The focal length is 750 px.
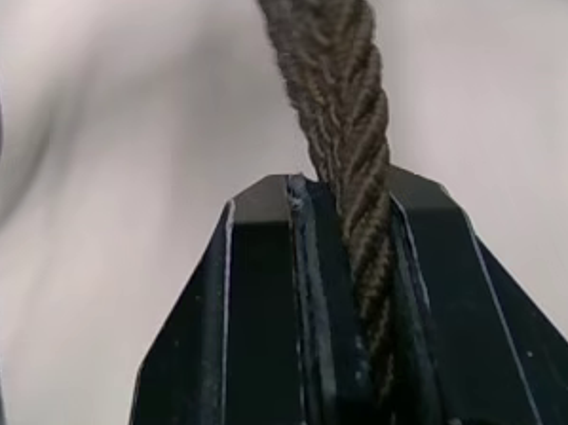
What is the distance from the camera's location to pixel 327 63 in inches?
3.06

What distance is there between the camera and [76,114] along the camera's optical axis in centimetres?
41.2

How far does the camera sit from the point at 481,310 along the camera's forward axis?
0.212 feet

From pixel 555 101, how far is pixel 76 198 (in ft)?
0.768

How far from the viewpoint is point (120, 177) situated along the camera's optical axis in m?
0.370

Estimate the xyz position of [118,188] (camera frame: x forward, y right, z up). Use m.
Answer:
(0.367, -0.080, 0.012)

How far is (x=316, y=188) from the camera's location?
7.7 cm

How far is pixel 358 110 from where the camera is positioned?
3.03 inches

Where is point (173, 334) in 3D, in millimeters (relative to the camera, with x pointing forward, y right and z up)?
(67, -10, -10)

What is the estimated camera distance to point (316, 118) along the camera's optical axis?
8.1 cm

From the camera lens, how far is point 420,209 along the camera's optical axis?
72 millimetres

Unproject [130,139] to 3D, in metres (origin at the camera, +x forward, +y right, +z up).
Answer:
(0.379, -0.078, 0.037)

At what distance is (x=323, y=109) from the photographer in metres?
0.079
